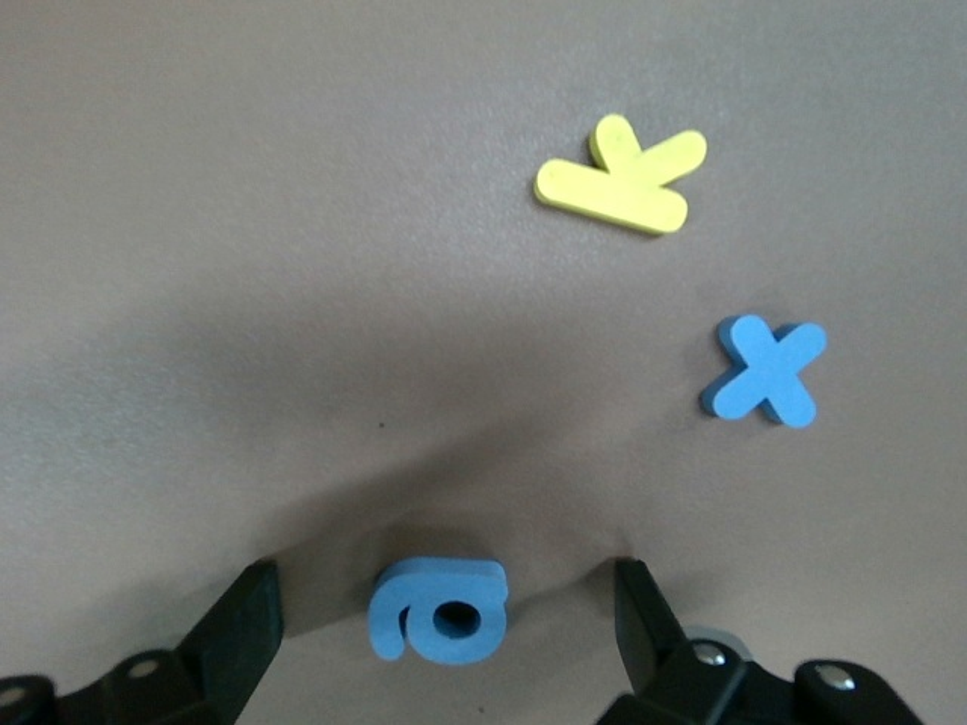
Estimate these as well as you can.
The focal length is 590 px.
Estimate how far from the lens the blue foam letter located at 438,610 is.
144 mm
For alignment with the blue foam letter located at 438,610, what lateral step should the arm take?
left 1 mm
